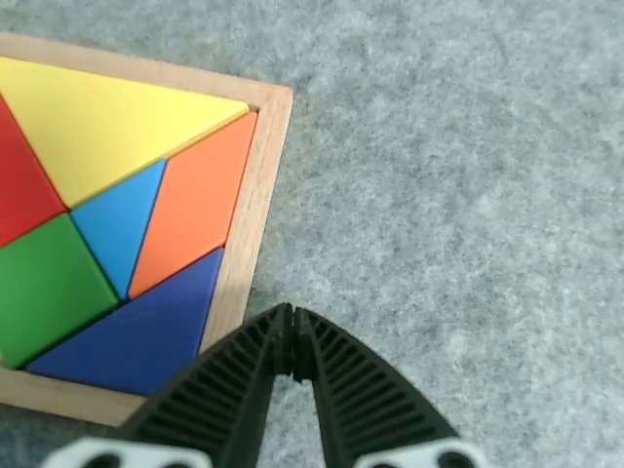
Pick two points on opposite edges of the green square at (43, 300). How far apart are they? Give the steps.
Actual size ≈ 3.5 cm
Opposite edges: (10, 244), (65, 337)
Size in pixels = √((65 - 10)² + (337 - 244)²) = 108 px
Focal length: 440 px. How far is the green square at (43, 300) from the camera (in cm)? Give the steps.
Depth = focal length × actual size / size in pixels = 440 × 3.5 / 108 = 14.3 cm
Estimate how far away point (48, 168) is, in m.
0.144
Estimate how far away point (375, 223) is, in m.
0.155
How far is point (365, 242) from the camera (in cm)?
15.3
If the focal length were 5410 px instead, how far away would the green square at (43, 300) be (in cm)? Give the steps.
Depth = focal length × actual size / size in pixels = 5410 × 3.5 / 108 = 175.3 cm
